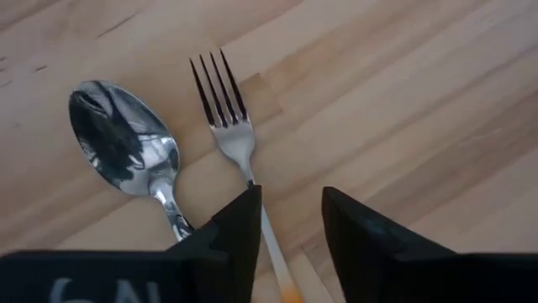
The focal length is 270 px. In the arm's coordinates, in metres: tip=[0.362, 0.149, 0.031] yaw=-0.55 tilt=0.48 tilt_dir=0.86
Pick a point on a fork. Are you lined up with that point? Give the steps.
Fork: at (232, 130)
Going straight down, the gripper lands at: (284, 198)
Gap right in the image ≈ -0.028 m
Gap up in the image ≈ 0.036 m
Image right, in the arm's axes = (cos(yaw), sin(yaw)) = (cos(-0.55), sin(-0.55)) = (0.853, -0.523)
Image up, in the arm's axes = (-sin(yaw), cos(yaw)) = (0.523, 0.853)
Move = gap right * image right + gap up * image up = -0.028 * (0.853, -0.523) + 0.036 * (0.523, 0.853) = (-0.005, 0.045) m
Target = tip + move = (0.362, 0.149) + (-0.005, 0.045) = (0.357, 0.194) m
Length of the move = sqrt((-0.005)^2 + 0.045^2) = 0.045 m
Lined up (within 0.02 m)? 0.045 >= 0.02, so no
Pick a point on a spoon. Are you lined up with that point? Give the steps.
Spoon: at (123, 135)
Going straight down, the gripper lands at: (284, 198)
Gap right in the image ≈ -0.078 m
Gap up in the image ≈ 0.030 m
Image right, in the arm's axes = (cos(yaw), sin(yaw)) = (cos(-0.55), sin(-0.55)) = (0.853, -0.523)
Image up, in the arm's axes = (-sin(yaw), cos(yaw)) = (0.523, 0.853)
Move = gap right * image right + gap up * image up = -0.078 * (0.853, -0.523) + 0.030 * (0.523, 0.853) = (-0.051, 0.066) m
Target = tip + move = (0.362, 0.149) + (-0.051, 0.066) = (0.311, 0.215) m
Length of the move = sqrt((-0.051)^2 + 0.066^2) = 0.083 m
Lined up (within 0.02 m)? 0.083 >= 0.02, so no
